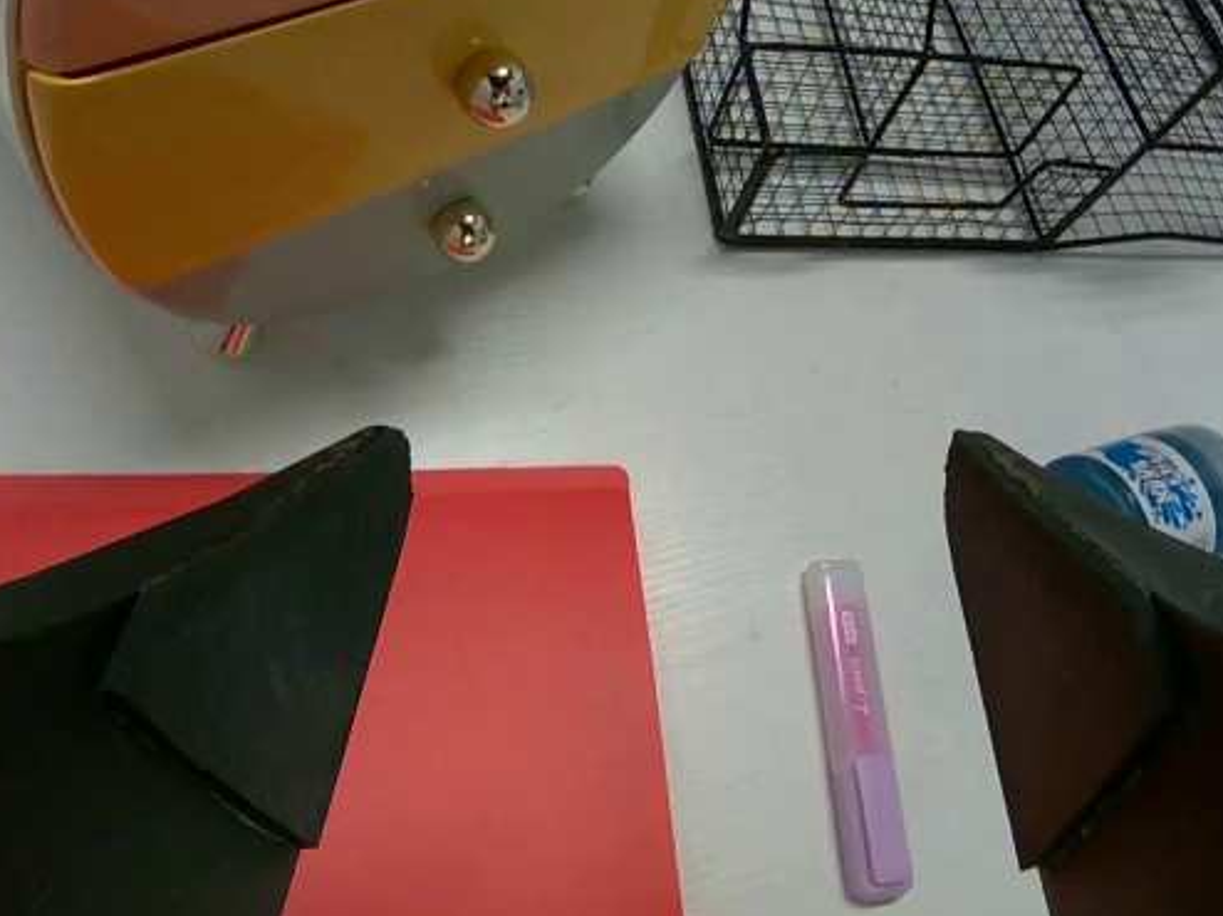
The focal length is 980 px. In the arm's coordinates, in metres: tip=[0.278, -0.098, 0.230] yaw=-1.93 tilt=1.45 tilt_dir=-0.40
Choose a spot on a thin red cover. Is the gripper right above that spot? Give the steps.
Thin red cover: pixel (503, 803)
Going straight down, the gripper lands at: (493, 719)
Error right in the picture ≈ 0.006 m
Error up in the picture ≈ -0.027 m
Picture right, in the arm's axes = (cos(yaw), sin(yaw)) = (cos(-1.93), sin(-1.93)) = (-0.352, -0.936)
Picture up, in the arm's axes = (-sin(yaw), cos(yaw)) = (0.936, -0.352)
Move = error right * picture right + error up * picture up = 0.006 * (-0.352, -0.936) + (-0.027) * (0.936, -0.352) = (-0.027, 0.004) m
Target = tip + move = (0.278, -0.098) + (-0.027, 0.004) = (0.251, -0.094) m
Length of the move = sqrt((-0.027)^2 + 0.004^2) = 0.027 m
Lined up (within 0.02 m)? 0.027 >= 0.02, so no
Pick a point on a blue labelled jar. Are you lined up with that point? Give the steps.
Blue labelled jar: pixel (1179, 481)
Going straight down, the gripper lands at: (493, 719)
Error right in the picture ≈ 0.253 m
Error up in the picture ≈ 0.095 m
Picture right, in the arm's axes = (cos(yaw), sin(yaw)) = (cos(-1.93), sin(-1.93)) = (-0.352, -0.936)
Picture up, in the arm's axes = (-sin(yaw), cos(yaw)) = (0.936, -0.352)
Move = error right * picture right + error up * picture up = 0.253 * (-0.352, -0.936) + 0.095 * (0.936, -0.352) = (0.000, -0.270) m
Target = tip + move = (0.278, -0.098) + (0.000, -0.270) = (0.278, -0.368) m
Length of the move = sqrt(0.000^2 + (-0.270)^2) = 0.270 m
Lined up (within 0.02 m)? 0.270 >= 0.02, so no
